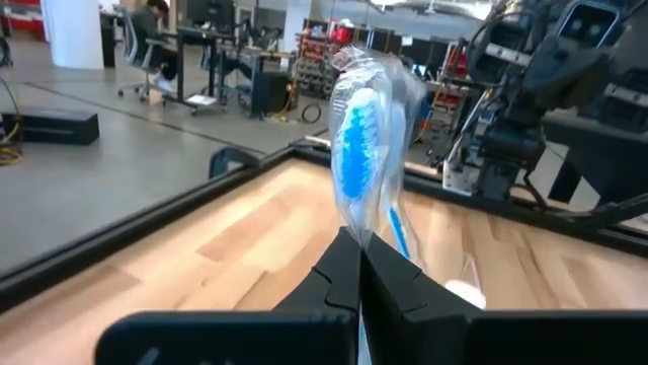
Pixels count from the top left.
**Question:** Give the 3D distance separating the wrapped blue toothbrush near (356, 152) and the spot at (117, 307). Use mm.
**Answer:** 271

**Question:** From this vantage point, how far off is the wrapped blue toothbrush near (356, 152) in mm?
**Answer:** 97

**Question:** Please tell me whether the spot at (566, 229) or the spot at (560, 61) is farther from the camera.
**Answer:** spot at (566, 229)

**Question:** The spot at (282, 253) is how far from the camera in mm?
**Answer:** 369

